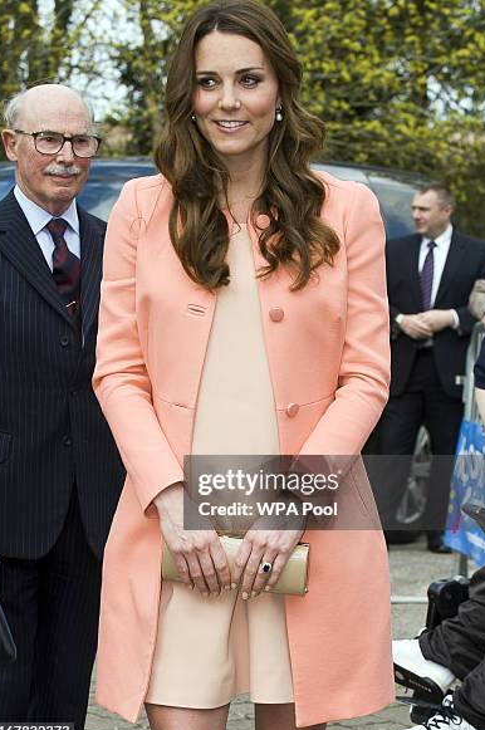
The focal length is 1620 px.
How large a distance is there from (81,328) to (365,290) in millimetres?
1181

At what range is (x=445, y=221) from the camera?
32.6 ft

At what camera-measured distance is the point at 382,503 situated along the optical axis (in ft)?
32.9

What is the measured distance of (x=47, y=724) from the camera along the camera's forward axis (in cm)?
454

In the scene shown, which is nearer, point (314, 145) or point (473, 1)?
point (314, 145)

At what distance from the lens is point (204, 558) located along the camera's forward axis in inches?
131

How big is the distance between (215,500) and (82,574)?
1193 mm

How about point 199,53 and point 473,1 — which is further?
point 473,1

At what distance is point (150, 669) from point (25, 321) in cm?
129

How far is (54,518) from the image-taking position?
441 cm

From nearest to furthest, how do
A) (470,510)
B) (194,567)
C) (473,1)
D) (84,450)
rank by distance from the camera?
(194,567), (84,450), (470,510), (473,1)

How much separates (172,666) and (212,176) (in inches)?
41.8

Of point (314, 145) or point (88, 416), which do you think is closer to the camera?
point (314, 145)

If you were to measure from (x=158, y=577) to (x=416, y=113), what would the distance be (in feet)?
50.5

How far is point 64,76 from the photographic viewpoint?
51.8 feet

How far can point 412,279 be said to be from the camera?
982 centimetres

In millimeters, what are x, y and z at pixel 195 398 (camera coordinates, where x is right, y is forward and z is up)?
(-99, 3420, -72)

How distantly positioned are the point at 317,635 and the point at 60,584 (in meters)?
1.25

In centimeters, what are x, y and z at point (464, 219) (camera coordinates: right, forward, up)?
(278, 2030, 183)

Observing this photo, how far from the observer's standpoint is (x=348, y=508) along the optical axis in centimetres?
349

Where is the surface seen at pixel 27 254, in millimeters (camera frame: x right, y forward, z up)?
(-590, 4434, 302)

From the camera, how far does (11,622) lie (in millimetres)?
4407

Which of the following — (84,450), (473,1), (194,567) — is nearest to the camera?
(194,567)
